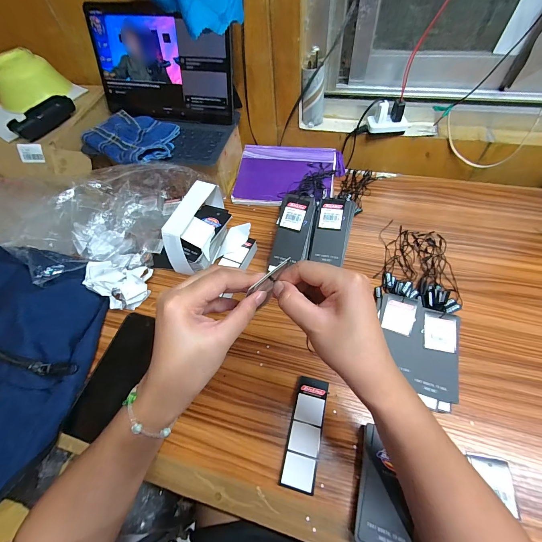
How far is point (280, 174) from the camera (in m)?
0.567
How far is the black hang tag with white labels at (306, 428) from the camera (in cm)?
33.7
